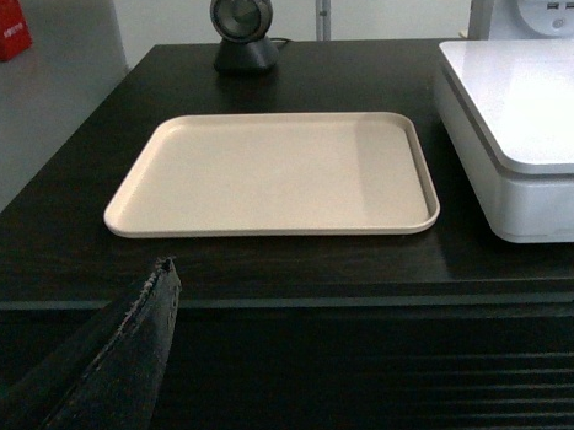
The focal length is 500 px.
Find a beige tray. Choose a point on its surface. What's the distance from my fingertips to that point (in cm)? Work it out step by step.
Where the fingertips would meet: pixel (374, 266), depth ≈ 10.0 cm
Beige tray: pixel (287, 173), depth ≈ 51.1 cm
Ahead = object depth - fingertip depth = 51.1 - 10.0 = 41.1 cm
Right of the fingertips ≈ -5.4 cm
Down from the fingertips ≈ -0.3 cm
Straight-line distance = √(ahead² + right² + down²) = √(41.1² + (-5.4)² + (-0.3)²) = 41.5 cm
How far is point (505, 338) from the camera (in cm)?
39.4
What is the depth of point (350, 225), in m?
0.436
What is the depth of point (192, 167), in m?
0.527
